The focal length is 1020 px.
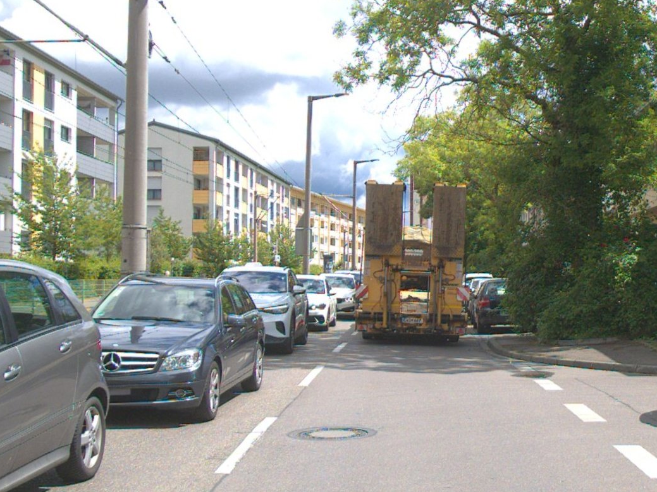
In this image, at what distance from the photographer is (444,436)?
9811 mm

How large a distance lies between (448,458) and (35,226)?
49.0m

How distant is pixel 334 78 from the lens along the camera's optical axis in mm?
26855

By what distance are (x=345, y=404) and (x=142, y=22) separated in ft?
36.7

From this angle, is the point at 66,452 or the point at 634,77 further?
the point at 634,77

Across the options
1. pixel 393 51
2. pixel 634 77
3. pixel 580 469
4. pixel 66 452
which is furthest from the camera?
pixel 393 51

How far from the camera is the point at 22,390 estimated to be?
647cm

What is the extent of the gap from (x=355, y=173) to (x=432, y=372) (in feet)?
205

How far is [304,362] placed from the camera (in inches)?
734

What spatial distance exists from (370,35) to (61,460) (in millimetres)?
17647

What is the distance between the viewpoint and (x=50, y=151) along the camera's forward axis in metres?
64.4

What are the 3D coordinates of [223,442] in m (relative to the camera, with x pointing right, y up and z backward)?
(-0.98, -1.77, -9.76)

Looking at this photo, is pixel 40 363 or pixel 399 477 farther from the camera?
pixel 399 477

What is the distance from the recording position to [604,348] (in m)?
19.5

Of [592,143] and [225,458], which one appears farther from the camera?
[592,143]

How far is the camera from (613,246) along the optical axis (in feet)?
70.3

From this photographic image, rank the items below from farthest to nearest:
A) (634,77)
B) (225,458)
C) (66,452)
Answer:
(634,77) > (225,458) > (66,452)

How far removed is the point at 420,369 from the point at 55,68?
173ft

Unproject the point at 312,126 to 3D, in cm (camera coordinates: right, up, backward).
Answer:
(-74, 552, -4979)

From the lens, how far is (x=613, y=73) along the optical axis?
20.8 m

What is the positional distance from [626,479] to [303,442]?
3.43 m

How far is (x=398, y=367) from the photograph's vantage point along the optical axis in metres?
17.5

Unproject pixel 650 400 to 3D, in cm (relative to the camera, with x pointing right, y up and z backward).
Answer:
(394, -182, -1220)
